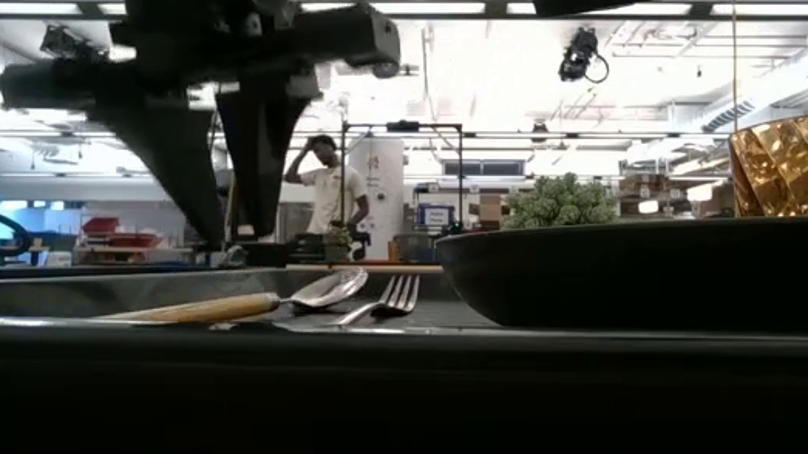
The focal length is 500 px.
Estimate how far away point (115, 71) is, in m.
0.223
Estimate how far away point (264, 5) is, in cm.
25.3
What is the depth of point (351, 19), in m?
0.196
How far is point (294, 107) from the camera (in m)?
0.252
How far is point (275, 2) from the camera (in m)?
0.255
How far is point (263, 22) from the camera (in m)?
0.253
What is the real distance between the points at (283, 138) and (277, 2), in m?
0.071
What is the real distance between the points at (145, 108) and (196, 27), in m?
0.046
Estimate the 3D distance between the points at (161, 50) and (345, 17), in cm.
10.7
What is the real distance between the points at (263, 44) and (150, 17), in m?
0.047
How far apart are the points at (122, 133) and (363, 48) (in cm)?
11.8
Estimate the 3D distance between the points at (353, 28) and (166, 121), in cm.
10.6
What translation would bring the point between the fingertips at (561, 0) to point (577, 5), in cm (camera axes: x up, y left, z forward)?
0.5, -1.1, 1.8
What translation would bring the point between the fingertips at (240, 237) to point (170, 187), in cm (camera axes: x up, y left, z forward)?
2.4, 2.6, -1.7
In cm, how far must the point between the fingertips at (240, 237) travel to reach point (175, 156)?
4.8
